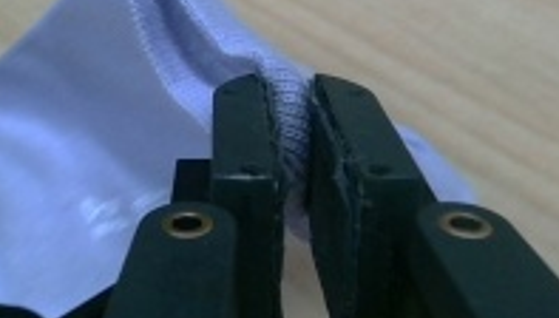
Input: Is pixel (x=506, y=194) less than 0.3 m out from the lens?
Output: yes
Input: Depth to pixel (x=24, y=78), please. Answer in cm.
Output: 16.7 cm
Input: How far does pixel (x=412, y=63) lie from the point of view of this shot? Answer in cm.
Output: 19.0 cm
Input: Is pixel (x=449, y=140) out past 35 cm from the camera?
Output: no
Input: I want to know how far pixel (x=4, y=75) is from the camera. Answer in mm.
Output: 168 mm
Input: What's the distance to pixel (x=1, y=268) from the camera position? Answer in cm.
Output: 15.3 cm
